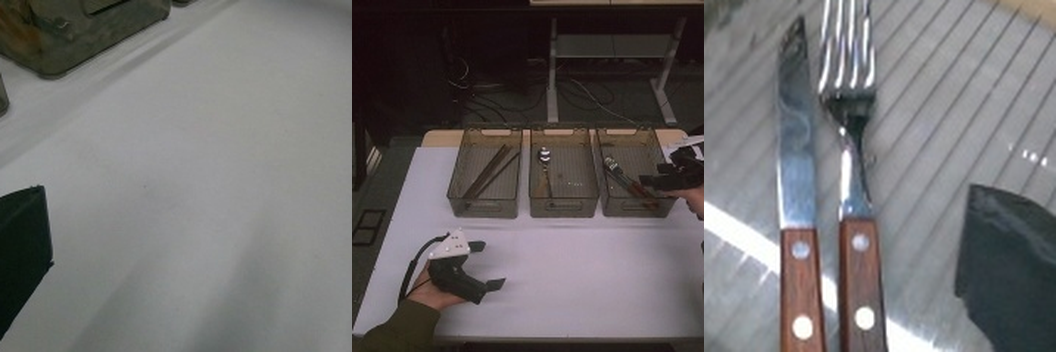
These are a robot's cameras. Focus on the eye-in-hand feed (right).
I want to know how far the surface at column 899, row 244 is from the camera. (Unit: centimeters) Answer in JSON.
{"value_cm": 20.3}

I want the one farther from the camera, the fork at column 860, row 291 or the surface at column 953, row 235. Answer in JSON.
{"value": "surface at column 953, row 235"}

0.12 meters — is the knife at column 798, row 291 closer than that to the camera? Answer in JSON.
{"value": false}

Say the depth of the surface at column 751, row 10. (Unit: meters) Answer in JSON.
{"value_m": 0.231}

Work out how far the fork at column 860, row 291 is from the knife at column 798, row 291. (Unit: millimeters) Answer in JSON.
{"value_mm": 20}

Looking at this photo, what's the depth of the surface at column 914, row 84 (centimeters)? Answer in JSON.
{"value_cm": 24.2}

